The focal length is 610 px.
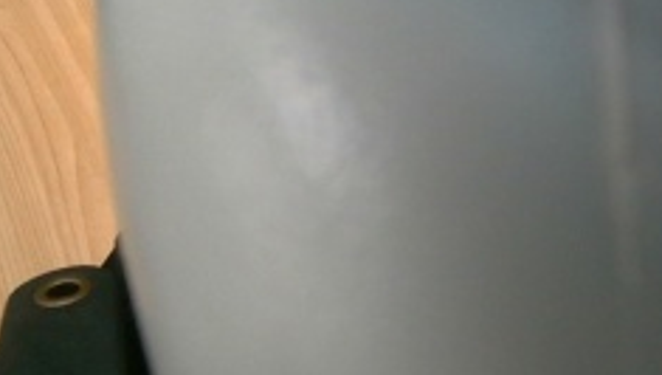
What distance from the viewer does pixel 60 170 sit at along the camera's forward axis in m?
0.325

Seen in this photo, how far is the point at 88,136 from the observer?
1.108ft

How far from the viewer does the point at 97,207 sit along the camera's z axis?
0.314m

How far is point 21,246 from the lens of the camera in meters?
0.301

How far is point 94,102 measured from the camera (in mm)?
351

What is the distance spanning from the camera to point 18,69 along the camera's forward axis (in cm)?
36.4

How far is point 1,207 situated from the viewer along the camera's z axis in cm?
31.3
